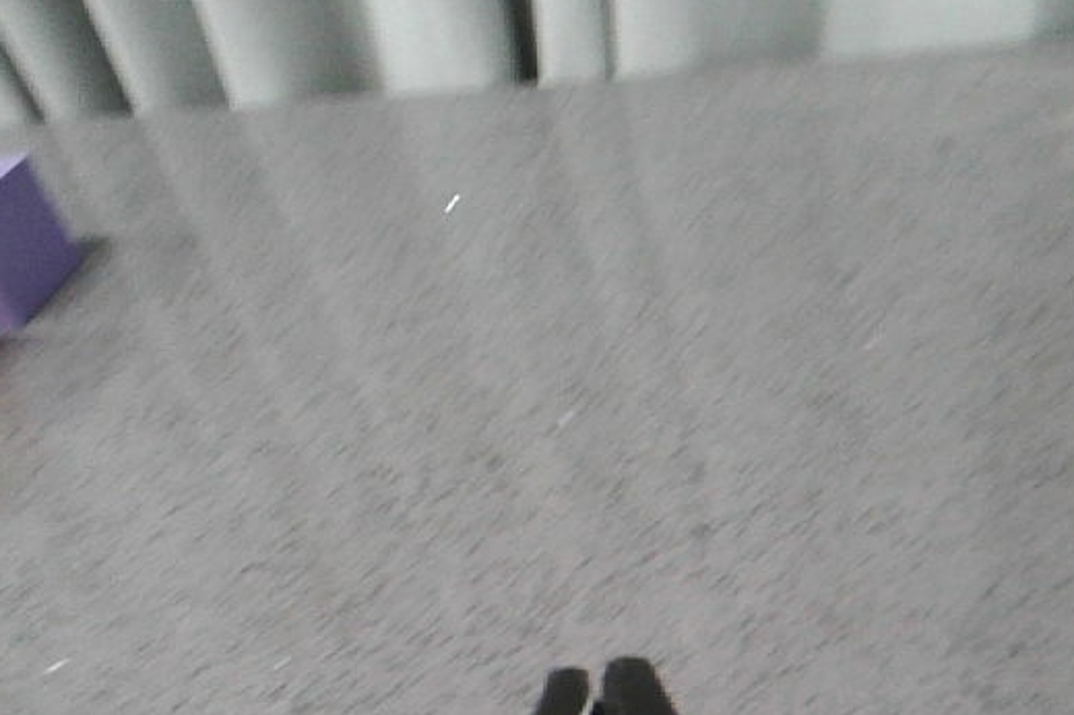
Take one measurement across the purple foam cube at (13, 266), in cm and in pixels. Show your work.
Real size ≈ 8.4 cm
Opposite edges: (13, 156), (13, 329)
Apparent size = 329 − 156 = 173 px
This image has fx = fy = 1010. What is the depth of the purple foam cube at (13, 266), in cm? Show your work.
Distance = focal length × real size / apparent size = 1010 × 8.4 / 173 = 49.0 cm
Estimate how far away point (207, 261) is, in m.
0.523
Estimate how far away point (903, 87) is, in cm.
53.9
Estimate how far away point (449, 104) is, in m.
0.617
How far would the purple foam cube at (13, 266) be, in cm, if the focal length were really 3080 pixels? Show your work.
Distance = focal length × real size / apparent size = 3080 × 8.4 / 173 = 149.5 cm
